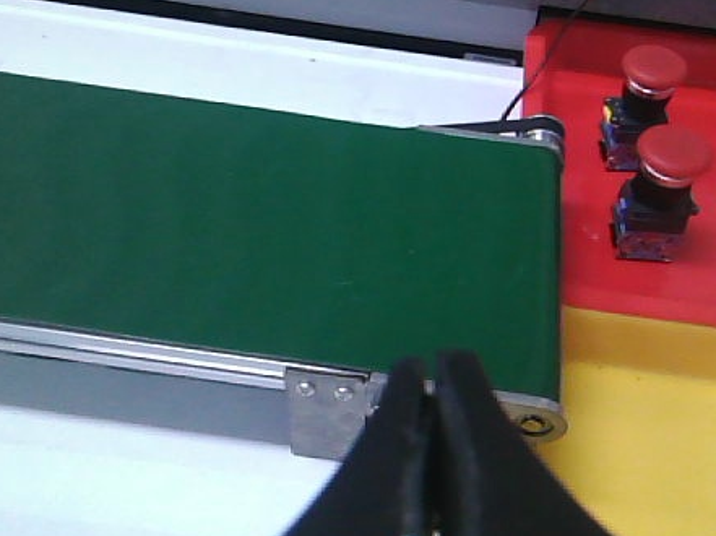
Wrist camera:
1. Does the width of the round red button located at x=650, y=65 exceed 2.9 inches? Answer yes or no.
No
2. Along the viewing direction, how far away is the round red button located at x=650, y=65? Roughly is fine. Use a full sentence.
From where the picture was taken, the round red button located at x=650, y=65 is about 18 inches away.
